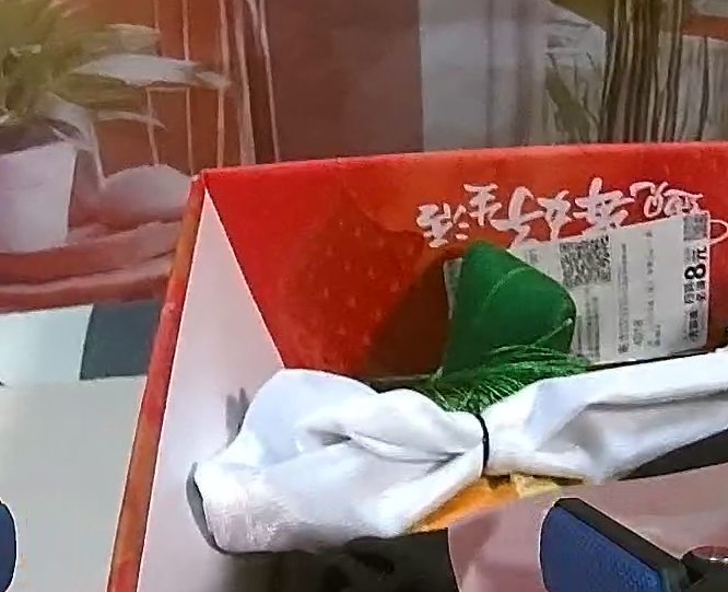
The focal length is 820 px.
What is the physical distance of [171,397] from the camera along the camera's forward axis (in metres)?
0.22

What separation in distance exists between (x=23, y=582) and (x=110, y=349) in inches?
6.65

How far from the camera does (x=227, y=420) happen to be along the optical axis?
10.65 inches

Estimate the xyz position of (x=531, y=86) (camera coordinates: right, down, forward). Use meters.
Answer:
(0.127, -0.154, 0.588)

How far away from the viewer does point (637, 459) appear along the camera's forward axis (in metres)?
0.26

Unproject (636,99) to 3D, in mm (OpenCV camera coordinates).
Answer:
(214, -152, 600)

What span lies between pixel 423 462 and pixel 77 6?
0.42m

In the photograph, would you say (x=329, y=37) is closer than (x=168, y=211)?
Yes

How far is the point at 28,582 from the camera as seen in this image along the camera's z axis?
30.9 centimetres

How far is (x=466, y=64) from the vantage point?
574 mm

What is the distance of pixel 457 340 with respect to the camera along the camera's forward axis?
0.33 meters

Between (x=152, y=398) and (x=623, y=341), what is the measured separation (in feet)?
0.82

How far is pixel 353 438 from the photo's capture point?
9.46 inches

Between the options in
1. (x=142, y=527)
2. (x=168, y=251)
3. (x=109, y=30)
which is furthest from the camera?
(x=168, y=251)

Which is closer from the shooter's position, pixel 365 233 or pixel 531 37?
pixel 365 233

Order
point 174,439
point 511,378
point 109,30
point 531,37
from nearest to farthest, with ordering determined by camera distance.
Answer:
point 174,439 < point 511,378 < point 109,30 < point 531,37

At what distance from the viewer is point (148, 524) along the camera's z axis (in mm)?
179

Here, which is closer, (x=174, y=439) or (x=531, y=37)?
(x=174, y=439)

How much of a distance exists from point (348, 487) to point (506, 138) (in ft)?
1.42

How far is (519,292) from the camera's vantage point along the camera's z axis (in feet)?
1.05

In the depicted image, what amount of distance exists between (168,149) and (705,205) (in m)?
0.38

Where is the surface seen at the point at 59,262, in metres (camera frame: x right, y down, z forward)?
(-0.237, -0.027, 0.608)

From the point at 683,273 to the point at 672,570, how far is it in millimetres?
297
